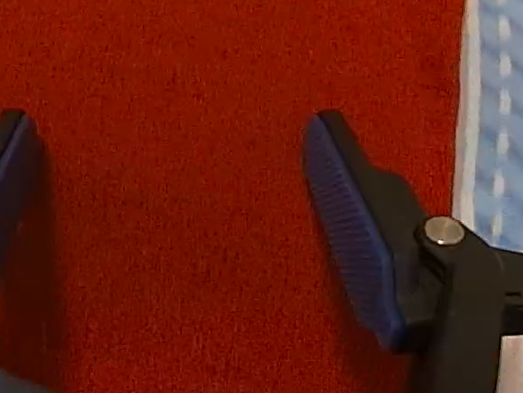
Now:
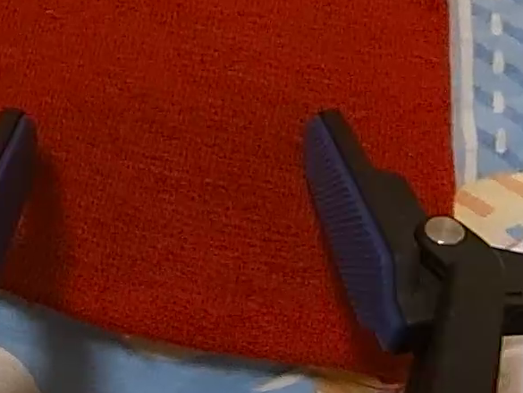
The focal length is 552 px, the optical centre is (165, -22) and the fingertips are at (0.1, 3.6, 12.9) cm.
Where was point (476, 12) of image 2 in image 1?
[485, 91]
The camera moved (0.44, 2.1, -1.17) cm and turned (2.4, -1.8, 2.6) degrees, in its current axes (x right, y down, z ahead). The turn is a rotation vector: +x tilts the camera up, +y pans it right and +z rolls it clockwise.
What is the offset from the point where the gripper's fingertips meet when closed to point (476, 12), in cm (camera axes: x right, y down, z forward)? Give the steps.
Match in image 1: (485, 91)
Lens distortion: too large to triangulate
Depth by eye: about 13.6 cm
Right of the camera: about 8.7 cm
Down from the camera: about 0.9 cm
From the fingertips = (right, down, depth) - fingertips = (8.7, 0.9, 13.6) - (0.1, 3.6, 12.9) = (8.6, -2.7, 0.7) cm
Between the fingers? no
